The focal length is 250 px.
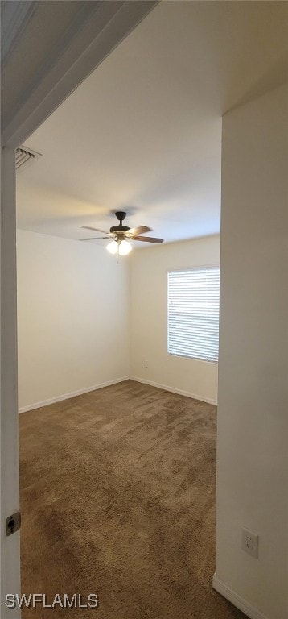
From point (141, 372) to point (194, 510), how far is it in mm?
3059

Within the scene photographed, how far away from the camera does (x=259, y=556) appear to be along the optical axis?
47.2 inches

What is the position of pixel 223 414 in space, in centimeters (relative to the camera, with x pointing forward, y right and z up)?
(133, 41, -55)

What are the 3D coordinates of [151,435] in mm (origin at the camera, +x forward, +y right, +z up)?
(2945, 88, -1455)

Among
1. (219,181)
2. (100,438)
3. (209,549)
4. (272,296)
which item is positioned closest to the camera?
(272,296)

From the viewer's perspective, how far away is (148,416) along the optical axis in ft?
11.3

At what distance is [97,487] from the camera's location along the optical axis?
7.02 feet

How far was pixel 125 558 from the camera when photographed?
1.55m

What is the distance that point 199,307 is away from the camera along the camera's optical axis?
405 centimetres

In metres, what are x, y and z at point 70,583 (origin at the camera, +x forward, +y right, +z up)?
(1.41, -0.41, -1.51)

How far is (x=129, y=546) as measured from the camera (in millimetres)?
1625

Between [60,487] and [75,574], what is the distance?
2.48 ft

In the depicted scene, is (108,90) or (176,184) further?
(176,184)

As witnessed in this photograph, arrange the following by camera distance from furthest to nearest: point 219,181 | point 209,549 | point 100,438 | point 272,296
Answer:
point 100,438 → point 219,181 → point 209,549 → point 272,296

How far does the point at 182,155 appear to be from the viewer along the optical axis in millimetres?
1686

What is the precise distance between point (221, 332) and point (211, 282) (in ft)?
8.76

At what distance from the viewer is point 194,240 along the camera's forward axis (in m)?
4.04

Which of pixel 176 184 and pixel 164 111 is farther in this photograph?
pixel 176 184

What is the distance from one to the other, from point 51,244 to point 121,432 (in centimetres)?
279

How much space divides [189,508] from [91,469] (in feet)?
3.07

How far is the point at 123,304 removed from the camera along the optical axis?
4.95m

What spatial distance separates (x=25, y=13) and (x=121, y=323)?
172 inches

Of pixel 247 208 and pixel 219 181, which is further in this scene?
pixel 219 181
